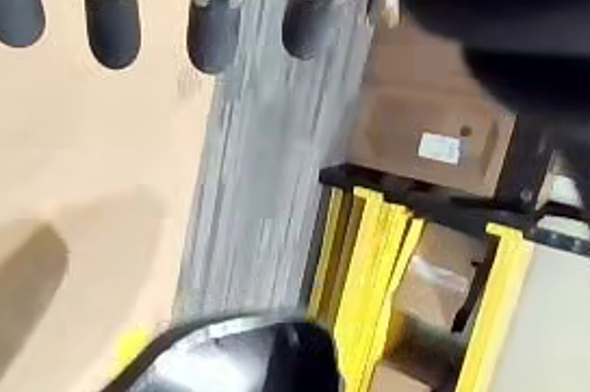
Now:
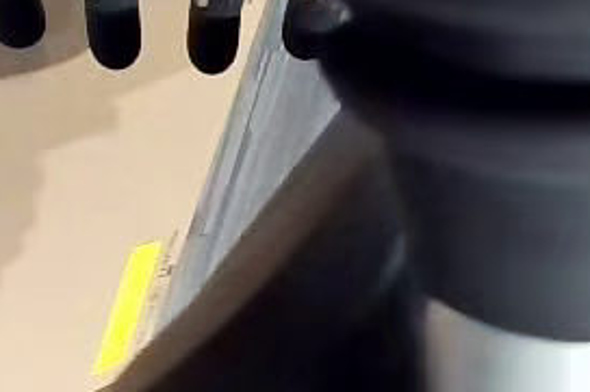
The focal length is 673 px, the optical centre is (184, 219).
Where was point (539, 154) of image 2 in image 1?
moved
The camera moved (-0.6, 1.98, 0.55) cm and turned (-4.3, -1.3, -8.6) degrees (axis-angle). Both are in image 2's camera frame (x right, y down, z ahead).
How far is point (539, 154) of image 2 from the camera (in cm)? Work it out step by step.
Match in image 1: it moved, so can't triangulate
Depth by eye: about 7.5 cm
